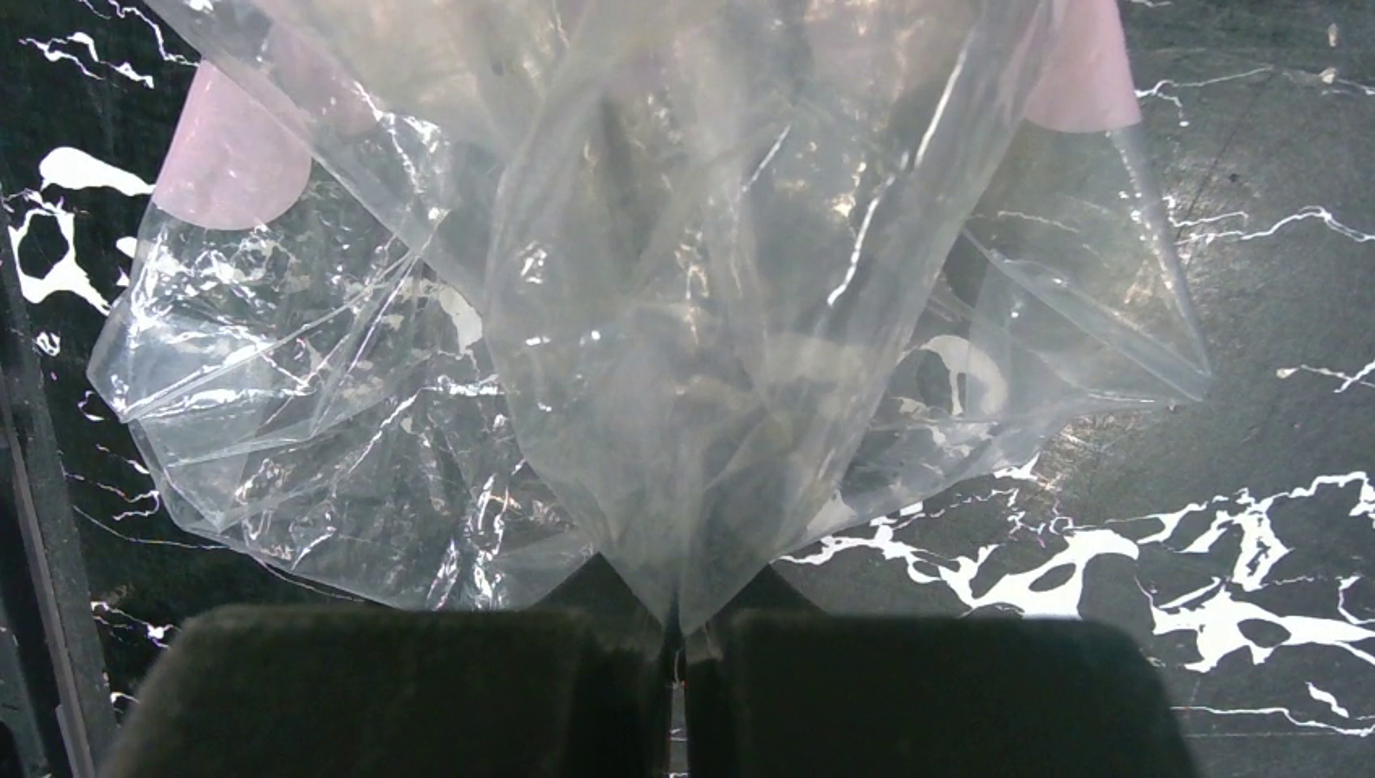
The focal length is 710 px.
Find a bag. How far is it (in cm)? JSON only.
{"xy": [633, 279], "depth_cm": 12.1}
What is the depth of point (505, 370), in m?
0.137
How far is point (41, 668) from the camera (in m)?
0.226
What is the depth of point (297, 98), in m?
0.128
